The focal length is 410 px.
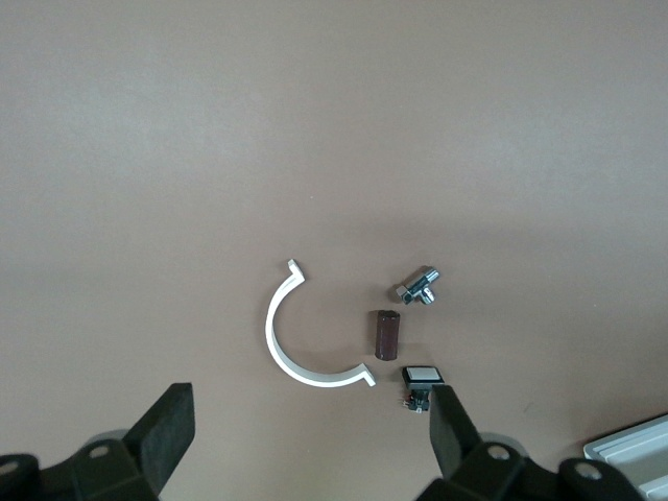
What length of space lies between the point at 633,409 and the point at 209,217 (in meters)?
0.681

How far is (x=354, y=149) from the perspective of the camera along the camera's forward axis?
0.499 meters

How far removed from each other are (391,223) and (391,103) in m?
0.147

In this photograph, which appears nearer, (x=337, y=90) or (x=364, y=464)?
(x=337, y=90)

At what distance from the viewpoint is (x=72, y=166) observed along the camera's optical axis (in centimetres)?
47.2

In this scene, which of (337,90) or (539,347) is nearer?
(337,90)

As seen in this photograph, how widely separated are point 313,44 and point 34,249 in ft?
1.366

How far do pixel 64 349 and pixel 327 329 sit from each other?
13.34 inches

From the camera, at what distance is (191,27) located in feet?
1.491

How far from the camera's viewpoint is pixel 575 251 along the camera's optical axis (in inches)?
21.72

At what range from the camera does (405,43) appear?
47.9 centimetres

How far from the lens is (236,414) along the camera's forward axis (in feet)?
1.818

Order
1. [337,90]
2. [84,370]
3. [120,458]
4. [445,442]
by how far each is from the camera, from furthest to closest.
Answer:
[84,370] → [337,90] → [445,442] → [120,458]

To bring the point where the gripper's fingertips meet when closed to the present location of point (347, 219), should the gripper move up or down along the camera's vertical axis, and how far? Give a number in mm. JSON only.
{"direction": "up", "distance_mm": 107}

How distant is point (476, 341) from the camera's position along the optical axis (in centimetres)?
56.5

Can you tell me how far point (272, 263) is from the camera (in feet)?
1.699

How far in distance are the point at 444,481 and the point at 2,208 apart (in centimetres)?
58.0

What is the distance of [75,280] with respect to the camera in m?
0.499

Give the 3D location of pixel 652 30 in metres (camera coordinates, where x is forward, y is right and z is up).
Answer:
(0.502, 0.393, 0.279)

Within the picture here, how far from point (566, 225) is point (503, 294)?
12.5 centimetres

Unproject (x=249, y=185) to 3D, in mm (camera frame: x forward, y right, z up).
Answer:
(496, -107, 85)

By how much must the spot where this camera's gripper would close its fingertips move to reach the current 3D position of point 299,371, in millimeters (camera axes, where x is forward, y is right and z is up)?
(375, -41, -93)

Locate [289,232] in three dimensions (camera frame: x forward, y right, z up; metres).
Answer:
(0.512, -0.060, 0.029)

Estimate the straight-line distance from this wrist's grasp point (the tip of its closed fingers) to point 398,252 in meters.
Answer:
0.382

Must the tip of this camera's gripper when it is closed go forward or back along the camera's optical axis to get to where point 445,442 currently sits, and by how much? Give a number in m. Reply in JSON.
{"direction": "back", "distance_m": 0.033}

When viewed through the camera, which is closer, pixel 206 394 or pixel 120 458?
pixel 120 458

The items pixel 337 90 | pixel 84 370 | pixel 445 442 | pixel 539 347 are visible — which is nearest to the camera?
pixel 445 442
